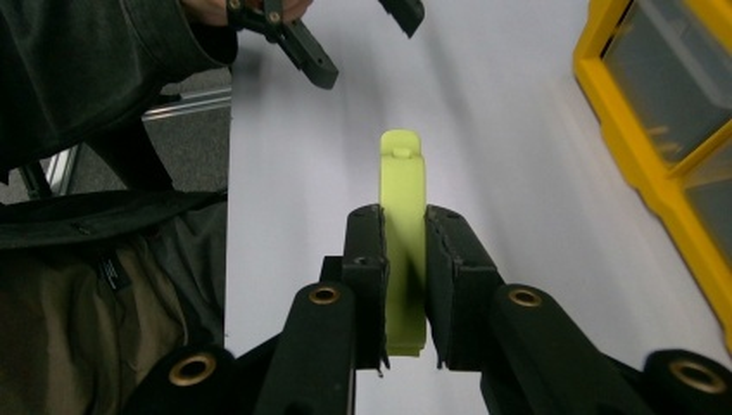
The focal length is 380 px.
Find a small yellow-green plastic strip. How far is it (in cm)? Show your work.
Position in the image: (403, 189)
Edges: (403, 130), (403, 355)
Span in pixels = 355 - 130 = 225 px
Real span ≈ 5.5 cm
Distance from the camera = focal length × real span / span in pixels = 380 × 5.5 / 225 = 9.3 cm
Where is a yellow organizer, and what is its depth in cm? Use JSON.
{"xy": [655, 45], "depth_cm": 24.8}
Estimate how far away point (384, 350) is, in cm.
7.9
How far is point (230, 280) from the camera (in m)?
0.291
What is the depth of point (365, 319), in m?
0.071
